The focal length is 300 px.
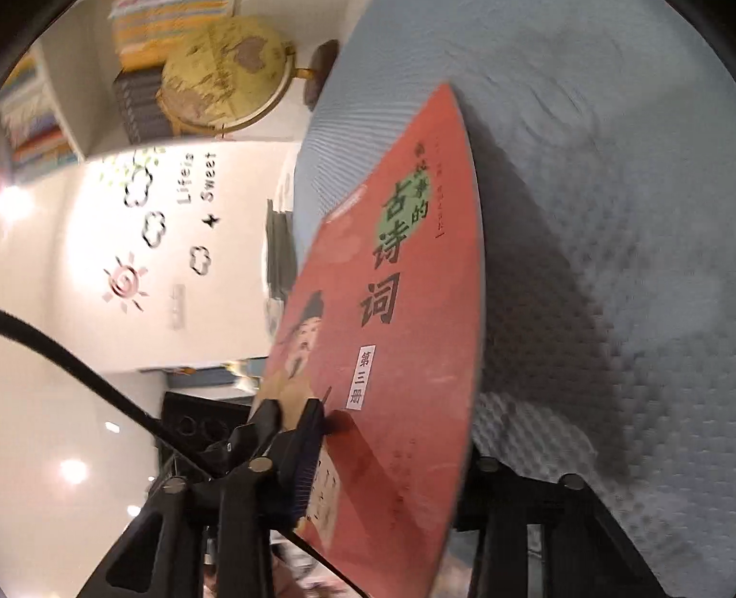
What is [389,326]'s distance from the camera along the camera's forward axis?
11.5cm

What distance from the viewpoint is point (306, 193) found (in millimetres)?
466

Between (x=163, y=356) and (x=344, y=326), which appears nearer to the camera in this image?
(x=344, y=326)

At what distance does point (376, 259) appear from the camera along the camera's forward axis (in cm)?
14.6

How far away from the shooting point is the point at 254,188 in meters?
1.702

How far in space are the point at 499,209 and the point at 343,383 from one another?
10.1 cm

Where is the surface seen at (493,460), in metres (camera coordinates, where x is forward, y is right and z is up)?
(0.074, 0.039, -0.048)

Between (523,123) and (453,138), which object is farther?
(453,138)

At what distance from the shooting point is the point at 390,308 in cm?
11.9

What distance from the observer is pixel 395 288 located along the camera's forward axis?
12.1 cm

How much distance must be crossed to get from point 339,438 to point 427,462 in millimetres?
49

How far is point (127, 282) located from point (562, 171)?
1910mm

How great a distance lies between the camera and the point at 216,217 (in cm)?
158.5

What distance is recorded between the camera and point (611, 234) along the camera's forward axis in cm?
6.8

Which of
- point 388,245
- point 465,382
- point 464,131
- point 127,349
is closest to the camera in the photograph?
point 465,382

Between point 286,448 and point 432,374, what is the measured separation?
0.053m

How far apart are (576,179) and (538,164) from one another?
0.72 inches

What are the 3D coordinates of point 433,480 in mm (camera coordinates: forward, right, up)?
(68, 18, -48)

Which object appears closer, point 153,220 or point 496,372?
point 496,372

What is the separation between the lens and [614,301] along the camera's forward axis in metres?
0.068

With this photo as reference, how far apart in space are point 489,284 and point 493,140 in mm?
66

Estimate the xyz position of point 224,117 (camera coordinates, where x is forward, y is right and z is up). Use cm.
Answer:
(32.0, -19.6, 25.9)

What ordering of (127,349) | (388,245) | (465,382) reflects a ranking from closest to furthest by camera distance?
(465,382) → (388,245) → (127,349)
